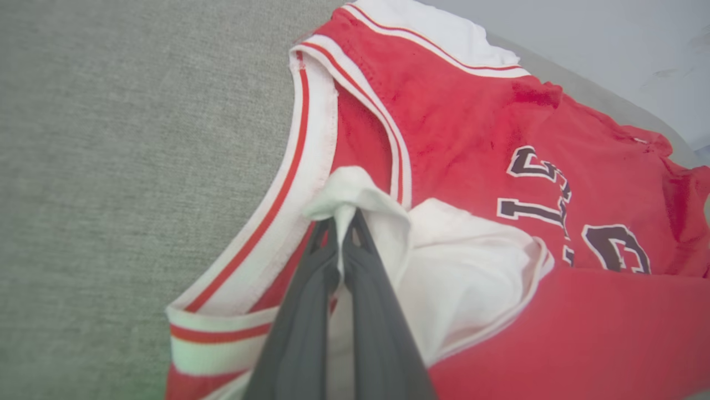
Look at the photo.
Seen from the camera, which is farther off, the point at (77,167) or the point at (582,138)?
the point at (582,138)
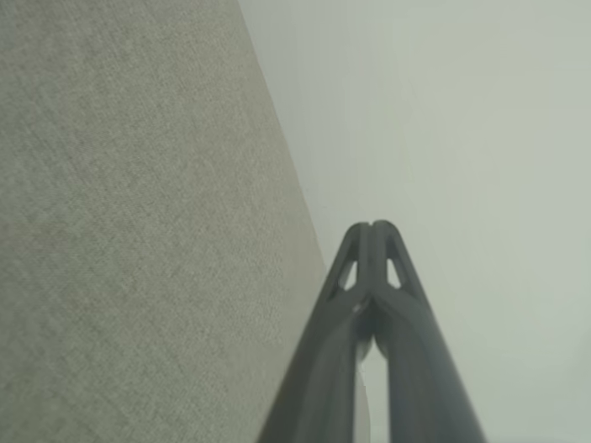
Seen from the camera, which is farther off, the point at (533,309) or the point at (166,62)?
the point at (533,309)
